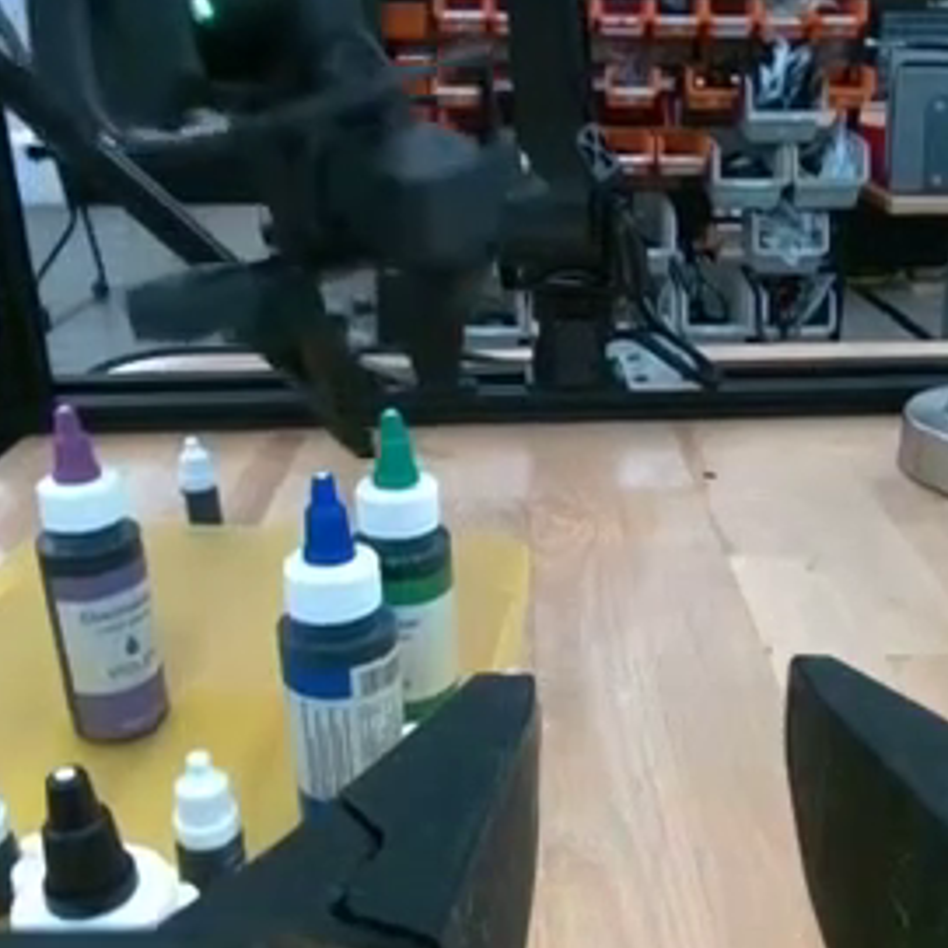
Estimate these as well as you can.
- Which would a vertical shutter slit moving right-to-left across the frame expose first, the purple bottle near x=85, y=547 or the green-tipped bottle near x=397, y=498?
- the green-tipped bottle
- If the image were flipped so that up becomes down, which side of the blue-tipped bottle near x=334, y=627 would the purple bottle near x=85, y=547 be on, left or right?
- left
